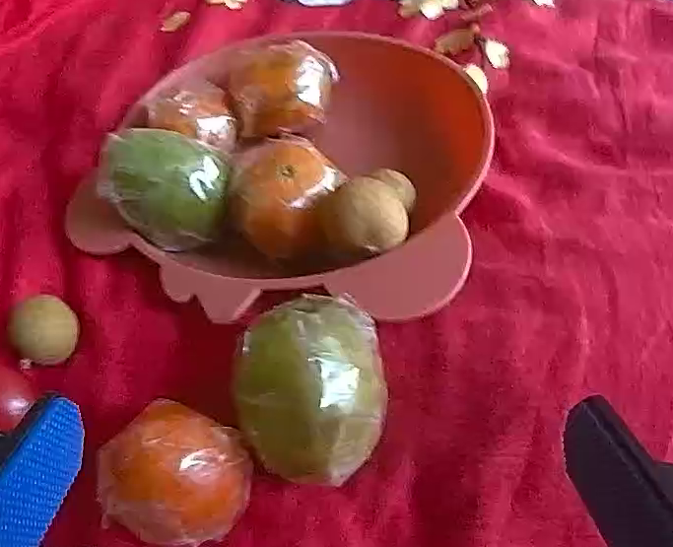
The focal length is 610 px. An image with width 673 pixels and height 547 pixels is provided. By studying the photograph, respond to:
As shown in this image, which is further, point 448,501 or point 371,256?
point 371,256

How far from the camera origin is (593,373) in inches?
6.38

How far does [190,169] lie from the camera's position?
8.03 inches

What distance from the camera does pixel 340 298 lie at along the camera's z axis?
176 millimetres

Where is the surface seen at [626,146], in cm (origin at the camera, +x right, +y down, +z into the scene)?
(11.8, -5.0, 22.2)

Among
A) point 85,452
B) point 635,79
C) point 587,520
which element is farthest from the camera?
point 635,79

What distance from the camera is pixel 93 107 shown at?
0.869 feet

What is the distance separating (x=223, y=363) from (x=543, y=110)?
0.545 ft

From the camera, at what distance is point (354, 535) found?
154mm

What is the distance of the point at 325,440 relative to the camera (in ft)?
0.493

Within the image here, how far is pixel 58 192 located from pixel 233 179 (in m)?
0.092

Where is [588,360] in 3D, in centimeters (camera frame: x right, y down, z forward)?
(7.3, 2.6, 16.5)

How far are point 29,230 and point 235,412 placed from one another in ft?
0.449

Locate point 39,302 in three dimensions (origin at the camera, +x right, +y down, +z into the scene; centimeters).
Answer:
(-10.4, 1.1, 19.5)

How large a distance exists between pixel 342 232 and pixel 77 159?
0.451 ft

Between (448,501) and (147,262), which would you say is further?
(147,262)

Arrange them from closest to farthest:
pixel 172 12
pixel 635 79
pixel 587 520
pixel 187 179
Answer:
1. pixel 587 520
2. pixel 187 179
3. pixel 635 79
4. pixel 172 12

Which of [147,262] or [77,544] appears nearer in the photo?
[77,544]

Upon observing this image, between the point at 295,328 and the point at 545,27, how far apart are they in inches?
8.04

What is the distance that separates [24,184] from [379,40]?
0.177m

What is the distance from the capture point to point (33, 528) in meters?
0.089

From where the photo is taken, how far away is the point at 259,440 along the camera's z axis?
0.512 ft

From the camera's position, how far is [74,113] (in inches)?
10.59
